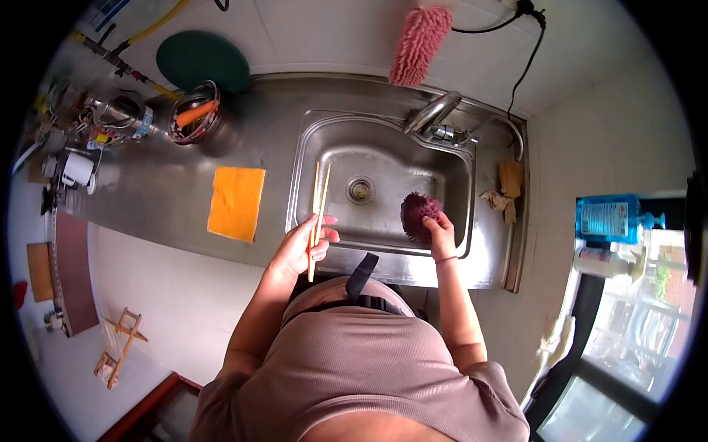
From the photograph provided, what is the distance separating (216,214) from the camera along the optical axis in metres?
0.617

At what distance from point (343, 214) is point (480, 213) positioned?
0.485 metres

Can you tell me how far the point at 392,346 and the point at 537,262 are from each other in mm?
593

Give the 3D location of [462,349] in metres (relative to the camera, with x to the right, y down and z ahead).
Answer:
(0.209, 0.238, 0.367)

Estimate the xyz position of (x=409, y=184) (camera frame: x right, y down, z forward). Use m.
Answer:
(0.201, -0.173, 0.838)

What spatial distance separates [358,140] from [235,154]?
41.2 centimetres

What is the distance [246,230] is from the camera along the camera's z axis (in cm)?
61.8

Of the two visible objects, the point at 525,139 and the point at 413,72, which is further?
the point at 525,139

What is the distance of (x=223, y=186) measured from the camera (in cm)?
61.1

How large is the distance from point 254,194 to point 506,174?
803mm

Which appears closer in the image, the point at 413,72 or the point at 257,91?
the point at 413,72

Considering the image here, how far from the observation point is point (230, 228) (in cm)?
61.5

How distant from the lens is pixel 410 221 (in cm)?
57.7

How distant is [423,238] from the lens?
0.546 m

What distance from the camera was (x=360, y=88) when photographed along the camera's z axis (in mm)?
650

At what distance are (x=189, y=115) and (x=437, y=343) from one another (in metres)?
0.891

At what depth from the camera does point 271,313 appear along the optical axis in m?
0.384

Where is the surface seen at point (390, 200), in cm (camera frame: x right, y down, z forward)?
(12.8, -10.6, 83.8)

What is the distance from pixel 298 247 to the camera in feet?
1.363

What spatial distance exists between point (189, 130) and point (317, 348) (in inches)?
32.13
